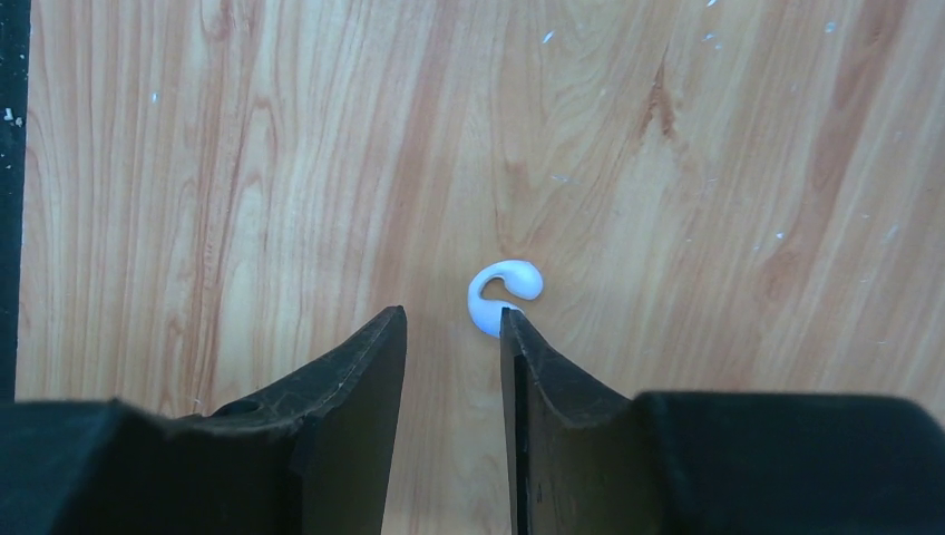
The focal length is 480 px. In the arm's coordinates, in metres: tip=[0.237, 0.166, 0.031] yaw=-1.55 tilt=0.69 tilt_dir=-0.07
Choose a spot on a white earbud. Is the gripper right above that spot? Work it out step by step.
White earbud: at (519, 275)
Where the gripper would land: (447, 304)
Gap right in the picture ≈ 0.025 m
Gap up in the picture ≈ 0.010 m
Picture right, in the arm's axes = (cos(yaw), sin(yaw)) = (cos(-1.55), sin(-1.55)) = (0.021, -1.000)
Picture up, in the arm's axes = (-sin(yaw), cos(yaw)) = (1.000, 0.021)
Move = gap right * picture right + gap up * picture up = 0.025 * (0.021, -1.000) + 0.010 * (1.000, 0.021) = (0.011, -0.025) m
Target = tip + move = (0.237, 0.166) + (0.011, -0.025) = (0.248, 0.141) m
Distance to move = sqrt(0.011^2 + (-0.025)^2) = 0.027 m
Lined up (within 0.02 m)? 0.027 >= 0.02, so no
